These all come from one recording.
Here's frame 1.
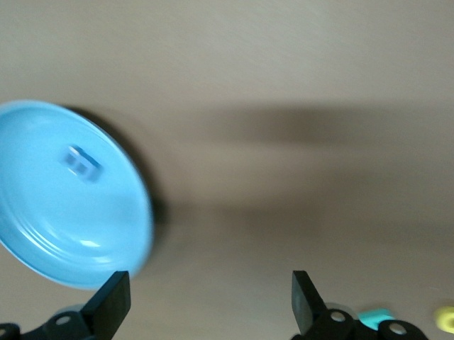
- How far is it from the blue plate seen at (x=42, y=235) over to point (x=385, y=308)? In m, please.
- It's about 0.371 meters.
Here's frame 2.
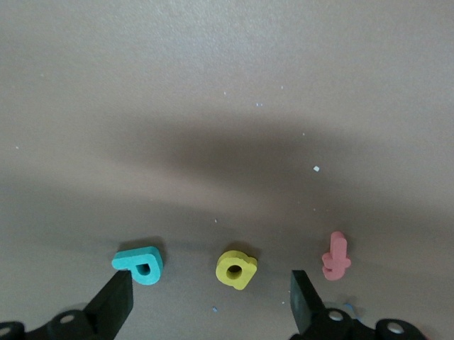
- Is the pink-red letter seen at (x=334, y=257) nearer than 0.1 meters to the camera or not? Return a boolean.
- False
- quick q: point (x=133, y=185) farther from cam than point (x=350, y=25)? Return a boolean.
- True
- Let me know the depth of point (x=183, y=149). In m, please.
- Estimated at 0.167 meters.
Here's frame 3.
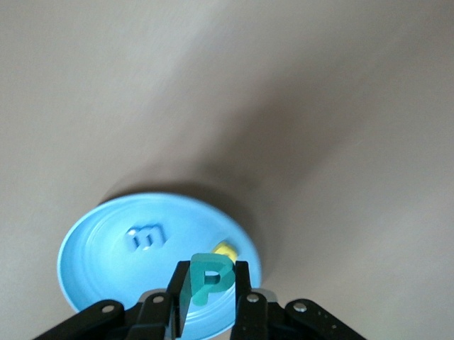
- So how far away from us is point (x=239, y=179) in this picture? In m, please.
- Around 0.263 meters.
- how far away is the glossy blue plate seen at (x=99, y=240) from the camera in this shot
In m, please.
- 0.275 meters.
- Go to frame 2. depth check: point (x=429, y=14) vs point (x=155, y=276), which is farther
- Point (x=155, y=276), by depth.
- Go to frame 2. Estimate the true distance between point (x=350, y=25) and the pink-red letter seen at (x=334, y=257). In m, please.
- I'd say 0.140 meters.
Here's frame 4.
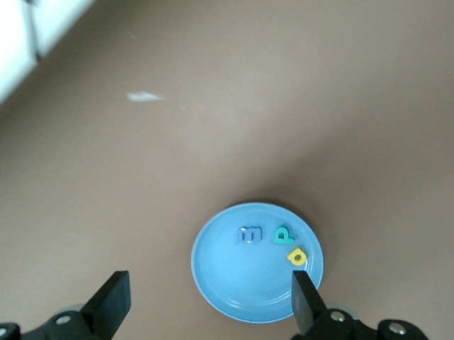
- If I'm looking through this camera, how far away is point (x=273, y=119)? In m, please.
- About 0.399 meters.
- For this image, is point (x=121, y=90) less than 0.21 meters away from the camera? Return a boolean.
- False
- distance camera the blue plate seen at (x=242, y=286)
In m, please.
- About 0.440 meters.
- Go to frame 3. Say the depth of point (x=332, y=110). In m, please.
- Roughly 0.243 meters.
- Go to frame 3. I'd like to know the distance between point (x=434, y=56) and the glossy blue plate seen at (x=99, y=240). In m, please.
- That's roughly 0.348 meters.
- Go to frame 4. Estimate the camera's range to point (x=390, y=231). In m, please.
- Somewhere near 0.413 meters.
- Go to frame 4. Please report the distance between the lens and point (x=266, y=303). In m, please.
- Point (x=266, y=303) sits about 0.436 meters away.
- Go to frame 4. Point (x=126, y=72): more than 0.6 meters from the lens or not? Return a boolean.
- False
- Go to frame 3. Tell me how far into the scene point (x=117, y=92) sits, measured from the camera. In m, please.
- Close to 0.227 meters.
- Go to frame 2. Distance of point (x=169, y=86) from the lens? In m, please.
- It's 0.155 meters away.
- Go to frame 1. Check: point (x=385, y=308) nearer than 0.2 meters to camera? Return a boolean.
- False
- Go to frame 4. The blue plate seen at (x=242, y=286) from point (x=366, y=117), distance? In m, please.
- Around 0.318 meters, point to point.
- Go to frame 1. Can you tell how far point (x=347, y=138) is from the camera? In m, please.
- Looks like 0.220 meters.
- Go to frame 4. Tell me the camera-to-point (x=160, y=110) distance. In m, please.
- It's about 0.409 meters away.
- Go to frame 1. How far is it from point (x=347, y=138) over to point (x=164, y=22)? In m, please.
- Around 0.173 meters.
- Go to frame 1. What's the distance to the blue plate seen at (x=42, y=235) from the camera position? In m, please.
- 0.307 meters or so.
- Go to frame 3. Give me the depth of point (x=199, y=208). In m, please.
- I'd estimate 0.253 meters.
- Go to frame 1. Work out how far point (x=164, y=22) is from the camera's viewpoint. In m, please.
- It's 0.217 meters away.
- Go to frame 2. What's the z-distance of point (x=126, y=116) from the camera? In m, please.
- Its depth is about 0.161 meters.
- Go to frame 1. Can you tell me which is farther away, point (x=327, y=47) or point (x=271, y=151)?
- It's point (x=271, y=151).
